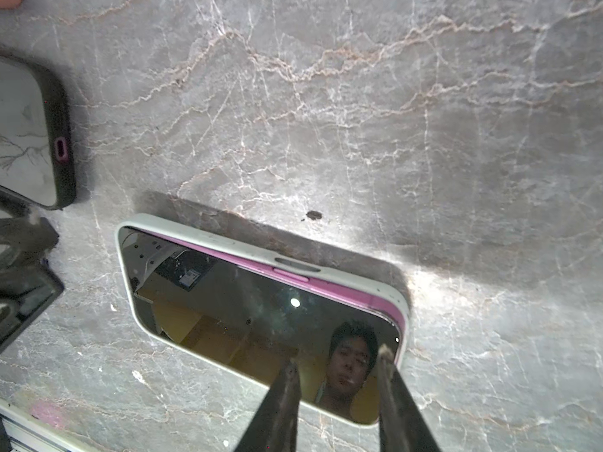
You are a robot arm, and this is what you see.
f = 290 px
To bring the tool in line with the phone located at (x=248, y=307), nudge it left.
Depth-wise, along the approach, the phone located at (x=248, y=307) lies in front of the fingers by 0.05 m.
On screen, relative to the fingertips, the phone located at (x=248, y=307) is higher.
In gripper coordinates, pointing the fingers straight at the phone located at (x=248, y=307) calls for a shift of 0.04 m to the left and 0.02 m down.
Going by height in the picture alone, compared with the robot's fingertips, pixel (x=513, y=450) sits lower.
